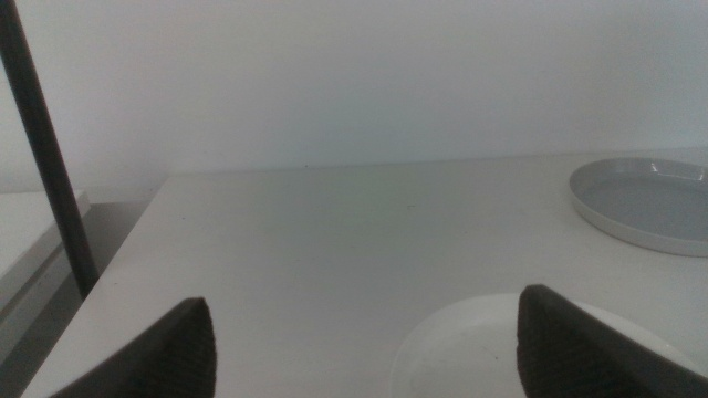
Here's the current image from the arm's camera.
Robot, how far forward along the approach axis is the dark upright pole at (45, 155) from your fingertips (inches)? 11.0 inches
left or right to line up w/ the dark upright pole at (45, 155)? Left
